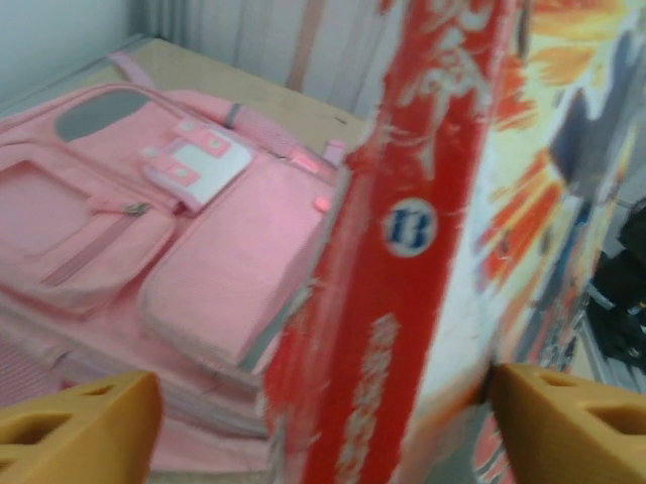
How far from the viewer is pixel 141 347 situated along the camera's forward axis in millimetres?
251

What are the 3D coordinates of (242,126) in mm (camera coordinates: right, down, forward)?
(-91, -137, 467)

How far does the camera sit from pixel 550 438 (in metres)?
0.072

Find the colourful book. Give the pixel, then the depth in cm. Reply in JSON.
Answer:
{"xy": [454, 252], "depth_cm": 6.7}

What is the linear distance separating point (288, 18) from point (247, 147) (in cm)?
36.1

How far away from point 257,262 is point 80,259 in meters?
0.123

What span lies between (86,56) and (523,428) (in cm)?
73.1

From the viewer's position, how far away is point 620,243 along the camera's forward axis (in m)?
0.454

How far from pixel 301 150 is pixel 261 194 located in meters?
0.134

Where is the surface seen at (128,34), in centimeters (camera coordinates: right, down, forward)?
(-34.7, -37.7, 71.3)

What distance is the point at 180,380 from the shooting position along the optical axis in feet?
0.809

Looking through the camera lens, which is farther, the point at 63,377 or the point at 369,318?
the point at 63,377

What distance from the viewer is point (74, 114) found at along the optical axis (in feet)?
1.200

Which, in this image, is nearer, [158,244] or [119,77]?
[158,244]

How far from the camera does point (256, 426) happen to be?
9.98 inches

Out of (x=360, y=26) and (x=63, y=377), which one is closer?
(x=63, y=377)

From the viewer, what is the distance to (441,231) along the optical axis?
67 mm

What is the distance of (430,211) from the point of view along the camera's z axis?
0.223ft
